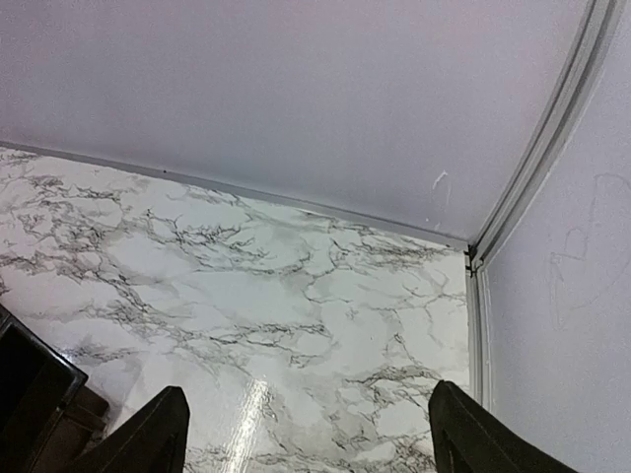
Q1. What's the z-distance of the surface at (127, 353) from the camera?
A1. The camera is 315 millimetres from the surface at (127, 353).

Q2. Determine whether the surface at (324, 111) is positioned farther from the camera than the surface at (453, 80).
A2. yes

Q3. The surface at (524, 21) or the surface at (258, 71): which one is nearer the camera?
A3. The surface at (524, 21) is in front.

Q4. Not the pixel distance, the real one: how far is the surface at (324, 111) from the surface at (524, 21)?
A4. Best guess: 267 millimetres.

